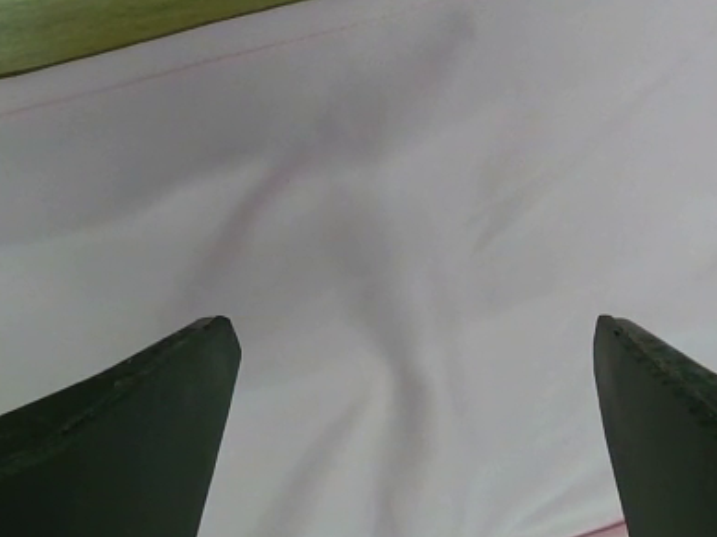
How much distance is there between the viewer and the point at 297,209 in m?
0.20

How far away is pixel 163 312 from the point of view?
0.20 m

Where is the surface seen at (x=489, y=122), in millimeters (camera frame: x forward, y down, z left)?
(203, -42, -37)

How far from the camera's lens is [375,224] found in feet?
0.69

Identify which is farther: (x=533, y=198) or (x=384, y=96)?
(x=533, y=198)

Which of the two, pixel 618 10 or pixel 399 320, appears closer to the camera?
pixel 618 10

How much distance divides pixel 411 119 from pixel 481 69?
2.4cm

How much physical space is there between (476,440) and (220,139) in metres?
0.14

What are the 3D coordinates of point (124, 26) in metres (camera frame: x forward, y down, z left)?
(0.171, -0.056, 0.053)

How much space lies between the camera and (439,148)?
0.664ft

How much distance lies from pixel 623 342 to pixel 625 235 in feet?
0.40

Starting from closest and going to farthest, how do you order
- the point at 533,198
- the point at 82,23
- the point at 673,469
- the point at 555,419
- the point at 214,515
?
1. the point at 673,469
2. the point at 82,23
3. the point at 533,198
4. the point at 214,515
5. the point at 555,419

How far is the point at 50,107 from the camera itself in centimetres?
17.3

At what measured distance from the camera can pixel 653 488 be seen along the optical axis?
0.346 feet

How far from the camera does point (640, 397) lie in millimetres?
111

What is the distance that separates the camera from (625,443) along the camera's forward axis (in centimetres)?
12.1

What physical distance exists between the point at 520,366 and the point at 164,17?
156mm

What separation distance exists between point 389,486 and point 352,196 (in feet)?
0.36

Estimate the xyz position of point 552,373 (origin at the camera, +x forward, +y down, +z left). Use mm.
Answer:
(252, 37, -69)

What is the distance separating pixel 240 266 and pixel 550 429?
13.4cm

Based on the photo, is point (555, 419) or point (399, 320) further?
point (555, 419)

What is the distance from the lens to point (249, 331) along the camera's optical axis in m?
0.21

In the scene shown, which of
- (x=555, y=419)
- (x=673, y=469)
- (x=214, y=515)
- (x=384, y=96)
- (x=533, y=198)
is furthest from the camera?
(x=555, y=419)
